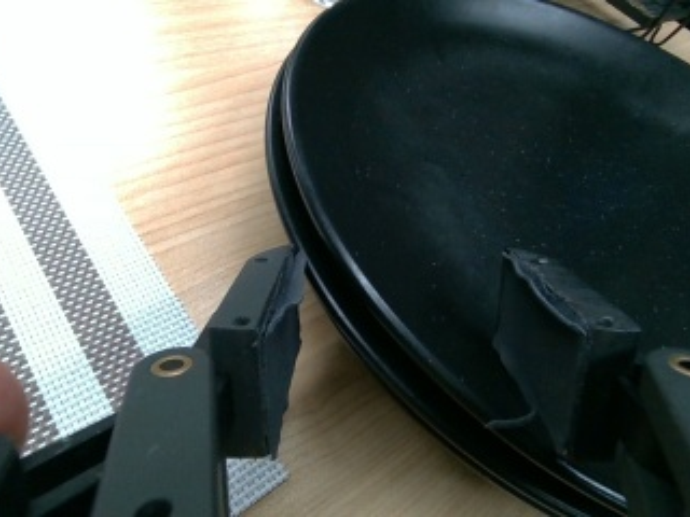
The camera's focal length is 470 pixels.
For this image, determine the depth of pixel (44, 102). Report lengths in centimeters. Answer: 16.4cm
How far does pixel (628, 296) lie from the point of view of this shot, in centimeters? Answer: 16.1cm
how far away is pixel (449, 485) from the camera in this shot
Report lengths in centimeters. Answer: 12.0cm
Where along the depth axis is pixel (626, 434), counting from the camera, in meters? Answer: 0.068m
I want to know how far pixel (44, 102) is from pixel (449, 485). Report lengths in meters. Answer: 0.179m
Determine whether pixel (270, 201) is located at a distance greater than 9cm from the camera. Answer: yes
